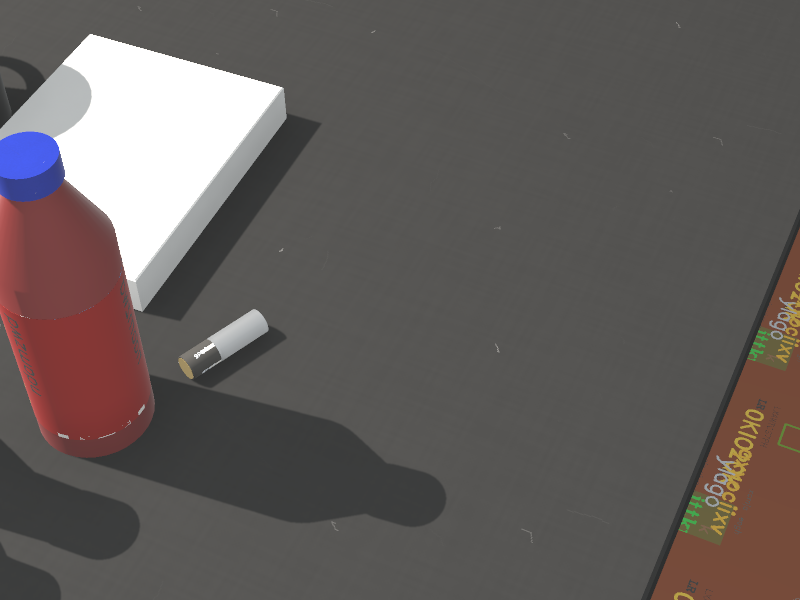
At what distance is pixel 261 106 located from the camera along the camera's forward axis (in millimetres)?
837

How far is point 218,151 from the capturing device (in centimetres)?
81.0

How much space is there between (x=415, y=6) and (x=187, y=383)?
35.0 cm

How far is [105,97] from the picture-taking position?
844 mm

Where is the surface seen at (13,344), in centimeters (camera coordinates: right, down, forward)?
(-18.1, 2.1, 64.6)

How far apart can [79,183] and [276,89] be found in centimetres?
13.6

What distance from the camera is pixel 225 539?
663 millimetres

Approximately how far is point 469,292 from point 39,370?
0.799 ft

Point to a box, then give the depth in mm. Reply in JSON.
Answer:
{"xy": [151, 145], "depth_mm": 814}

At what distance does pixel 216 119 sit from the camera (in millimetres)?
829

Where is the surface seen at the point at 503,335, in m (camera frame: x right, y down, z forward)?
(0.056, 0.019, 0.747)

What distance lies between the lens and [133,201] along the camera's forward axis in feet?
2.567

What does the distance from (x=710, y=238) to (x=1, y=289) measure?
0.401 m

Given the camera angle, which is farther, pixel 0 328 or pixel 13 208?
pixel 0 328

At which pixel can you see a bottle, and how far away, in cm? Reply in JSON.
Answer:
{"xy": [68, 306], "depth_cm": 61.4}

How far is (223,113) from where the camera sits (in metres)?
0.833

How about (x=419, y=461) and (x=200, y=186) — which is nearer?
(x=419, y=461)

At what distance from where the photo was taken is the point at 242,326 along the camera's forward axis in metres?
0.735

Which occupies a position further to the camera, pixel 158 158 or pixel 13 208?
pixel 158 158
